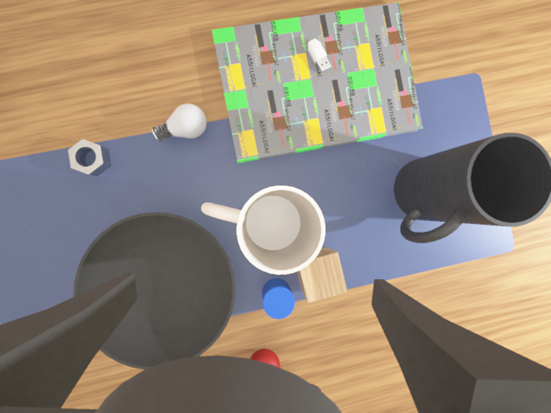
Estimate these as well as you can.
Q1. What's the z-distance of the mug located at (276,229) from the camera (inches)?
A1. ~12.5in

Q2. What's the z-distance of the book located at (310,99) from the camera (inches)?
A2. ~12.3in

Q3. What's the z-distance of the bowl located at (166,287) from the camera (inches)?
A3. ~12.1in

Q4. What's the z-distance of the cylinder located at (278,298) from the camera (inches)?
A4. ~11.2in

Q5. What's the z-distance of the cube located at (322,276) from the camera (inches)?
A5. ~11.1in

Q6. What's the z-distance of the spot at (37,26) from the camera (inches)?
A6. ~12.0in

